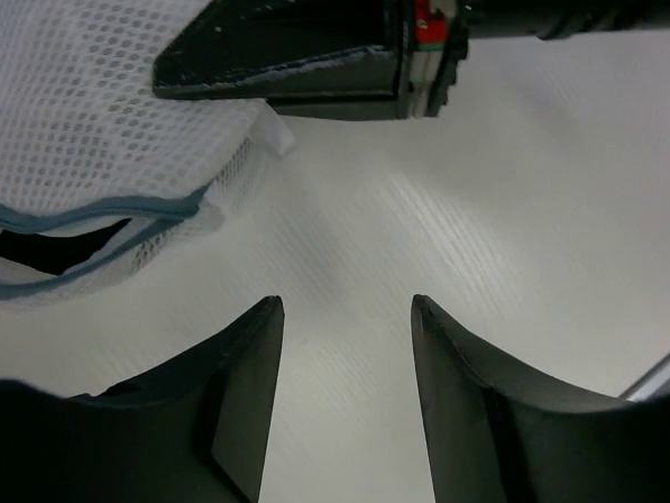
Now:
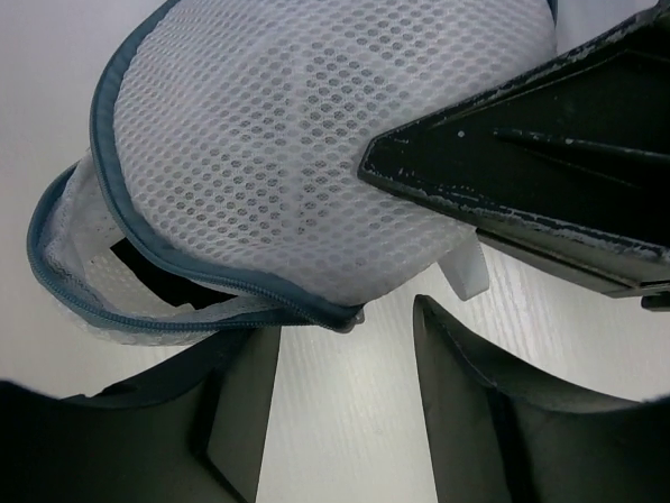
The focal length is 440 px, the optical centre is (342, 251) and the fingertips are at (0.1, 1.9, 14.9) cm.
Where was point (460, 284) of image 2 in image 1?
[276, 151]
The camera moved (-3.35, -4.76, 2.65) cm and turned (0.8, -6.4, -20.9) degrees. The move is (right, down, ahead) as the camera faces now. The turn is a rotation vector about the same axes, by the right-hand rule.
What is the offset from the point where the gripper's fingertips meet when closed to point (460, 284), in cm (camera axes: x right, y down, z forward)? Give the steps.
Match in image 1: (276, 151)
Lens distortion: small
With the camera's turn undone = (276, 151) rotated by (-0.8, 6.4, 20.9) degrees = (363, 150)
Shift in y = 150 − 284 = -134 px
Pixels from centre = 150 − 251 = -101 px
Depth = (focal length × move down − pixels from centre × move ahead) / shift = (440 × (-4.76) − (-101) × 2.65) / (-134) = (-2094.4 − (-267.65)) / (-134) = -1826.75 / (-134) = 13.6 cm
Right of the camera = (x − centre x) × depth / focal length = (460 − 342) × 13.6 / 440 = 3.6 cm
Down from the camera = (y − centre y) × depth / focal length = (284 − 251) × 13.6 / 440 = 1.0 cm
Offset = (right, down, depth) − fingertips = (3.6, 1.0, 13.6) − (0.1, 1.9, 14.9) = (3.5, -0.9, -1.3) cm
Between the fingers? maybe
